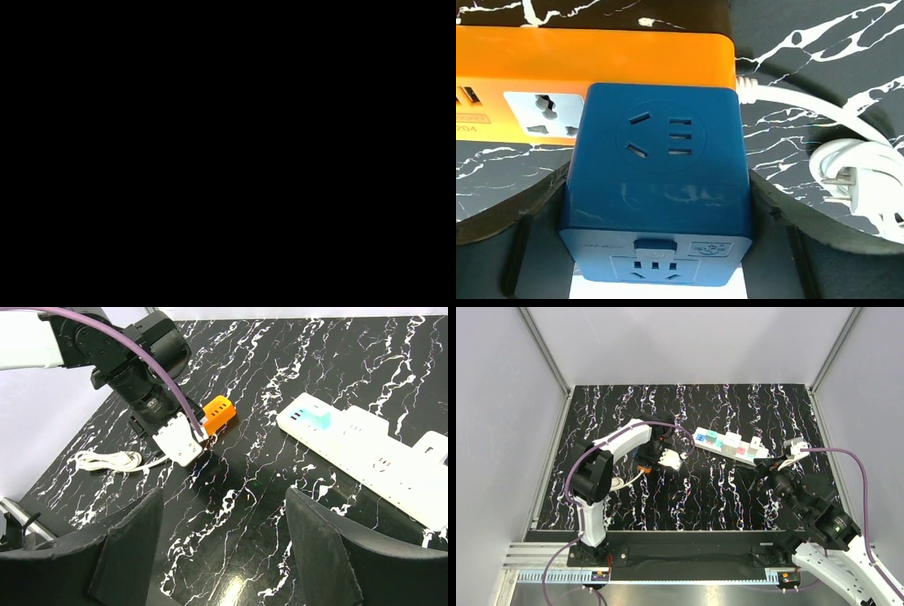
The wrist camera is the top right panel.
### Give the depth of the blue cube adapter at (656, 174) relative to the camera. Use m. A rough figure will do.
Close to 0.11 m.

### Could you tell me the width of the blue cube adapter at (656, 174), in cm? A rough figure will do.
Around 6 cm across.

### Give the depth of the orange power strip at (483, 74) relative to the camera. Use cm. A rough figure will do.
About 14 cm.

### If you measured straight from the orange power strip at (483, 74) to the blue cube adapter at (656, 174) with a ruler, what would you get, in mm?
Roughly 83 mm.

